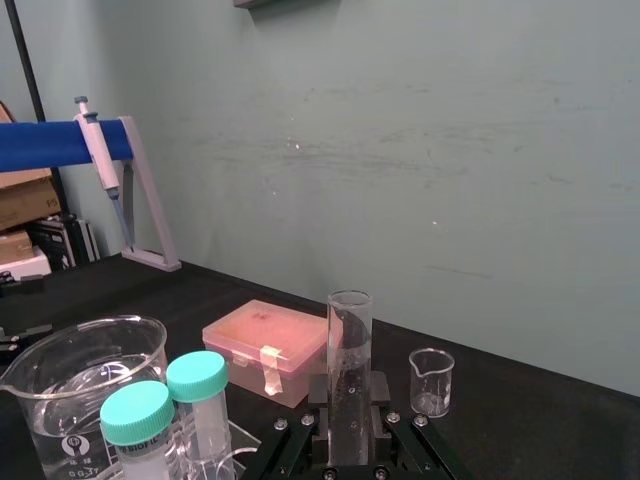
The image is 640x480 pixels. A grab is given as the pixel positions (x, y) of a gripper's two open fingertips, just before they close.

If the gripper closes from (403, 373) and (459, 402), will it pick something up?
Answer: Yes

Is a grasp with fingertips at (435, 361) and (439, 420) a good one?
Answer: Yes

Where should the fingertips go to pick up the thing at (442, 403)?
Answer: [[396, 382], [464, 391]]

